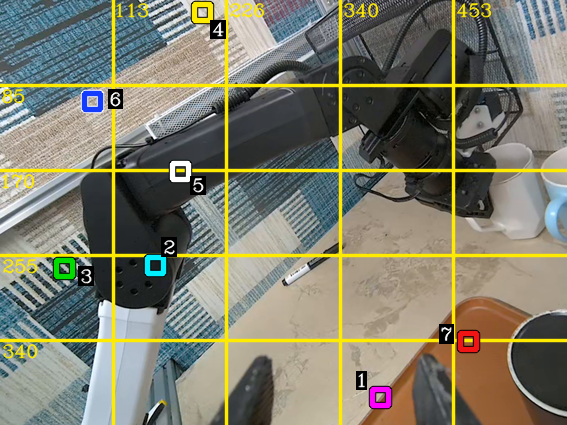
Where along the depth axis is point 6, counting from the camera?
About 688mm
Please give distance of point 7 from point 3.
About 704mm
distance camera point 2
About 342mm
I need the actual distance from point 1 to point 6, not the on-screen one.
About 674mm
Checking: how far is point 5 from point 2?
About 86mm
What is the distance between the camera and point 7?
About 381mm
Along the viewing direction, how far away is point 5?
About 319mm
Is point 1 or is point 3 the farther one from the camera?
Point 3
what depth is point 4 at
About 722mm
